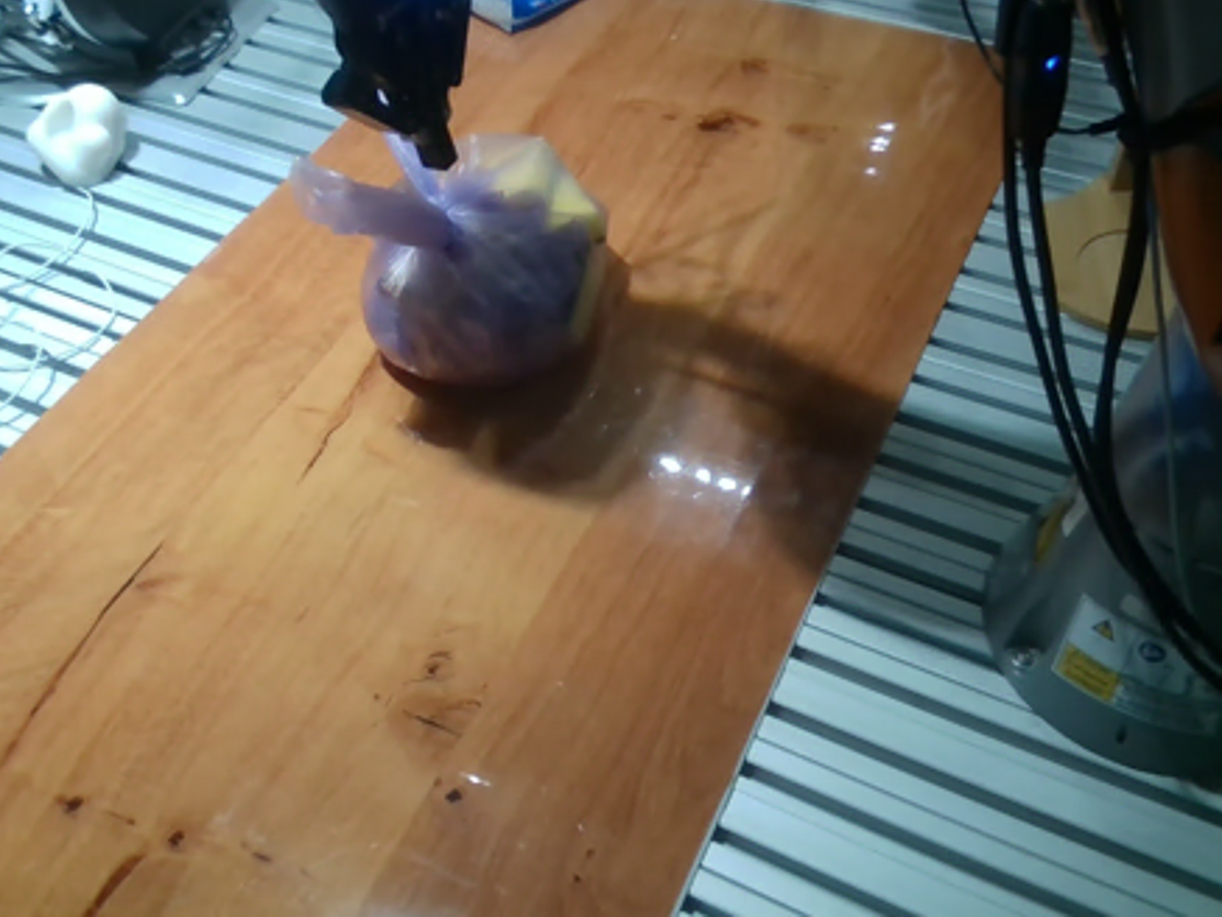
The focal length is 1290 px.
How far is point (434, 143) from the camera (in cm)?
82.1
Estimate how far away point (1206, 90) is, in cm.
49.0
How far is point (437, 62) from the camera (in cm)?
79.5
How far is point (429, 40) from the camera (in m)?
0.783
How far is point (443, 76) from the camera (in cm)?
81.0
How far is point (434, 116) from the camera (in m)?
0.824
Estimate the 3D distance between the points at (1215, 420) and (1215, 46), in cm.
15.6
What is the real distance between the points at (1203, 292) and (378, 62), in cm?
47.3
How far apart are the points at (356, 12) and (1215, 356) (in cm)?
48.7
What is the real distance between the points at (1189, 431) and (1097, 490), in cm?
5.8
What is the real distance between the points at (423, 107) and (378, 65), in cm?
4.7
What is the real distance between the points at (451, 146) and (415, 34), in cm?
8.1
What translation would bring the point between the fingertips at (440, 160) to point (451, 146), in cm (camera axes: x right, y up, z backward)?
0.9, 0.7, 1.0
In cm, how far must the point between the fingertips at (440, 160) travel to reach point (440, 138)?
1.6
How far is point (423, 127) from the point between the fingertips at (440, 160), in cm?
3.7
